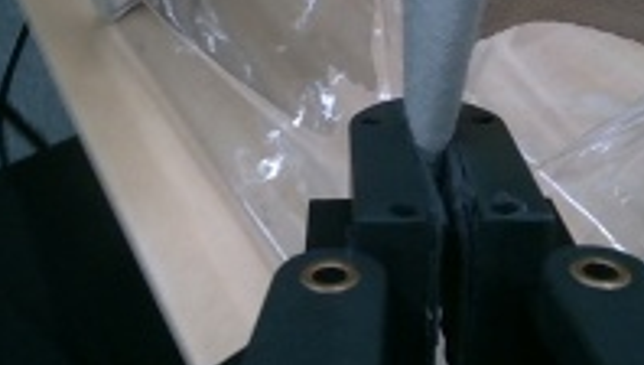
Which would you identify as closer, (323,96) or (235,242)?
(235,242)

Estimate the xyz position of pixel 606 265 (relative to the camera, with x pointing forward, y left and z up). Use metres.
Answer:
(0.073, -0.030, -0.009)

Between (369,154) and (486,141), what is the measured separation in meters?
0.02

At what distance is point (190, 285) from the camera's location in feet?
0.82

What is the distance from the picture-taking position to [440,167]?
100mm

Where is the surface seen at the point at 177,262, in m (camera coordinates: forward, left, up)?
(0.255, 0.050, -0.027)

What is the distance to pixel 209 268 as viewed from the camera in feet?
0.83

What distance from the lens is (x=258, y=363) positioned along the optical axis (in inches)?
2.44

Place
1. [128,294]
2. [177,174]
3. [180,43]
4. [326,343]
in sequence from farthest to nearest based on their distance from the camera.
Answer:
[128,294] > [180,43] > [177,174] > [326,343]

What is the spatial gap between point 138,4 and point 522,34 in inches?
6.97

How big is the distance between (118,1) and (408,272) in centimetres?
28.2

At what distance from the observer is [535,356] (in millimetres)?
79

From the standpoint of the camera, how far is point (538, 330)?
0.247 ft

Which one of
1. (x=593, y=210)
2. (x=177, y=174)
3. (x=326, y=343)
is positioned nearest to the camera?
(x=326, y=343)

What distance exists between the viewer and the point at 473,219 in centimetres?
8.0

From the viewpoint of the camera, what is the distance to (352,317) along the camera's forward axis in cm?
6.7

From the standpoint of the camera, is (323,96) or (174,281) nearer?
(174,281)

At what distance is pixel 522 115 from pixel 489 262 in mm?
209

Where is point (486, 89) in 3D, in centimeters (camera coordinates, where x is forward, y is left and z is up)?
(28.5, -6.8, 3.8)

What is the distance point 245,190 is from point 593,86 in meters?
0.14

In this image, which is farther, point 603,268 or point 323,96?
point 323,96

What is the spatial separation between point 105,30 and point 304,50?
9.4cm

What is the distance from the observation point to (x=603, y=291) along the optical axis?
2.73 inches
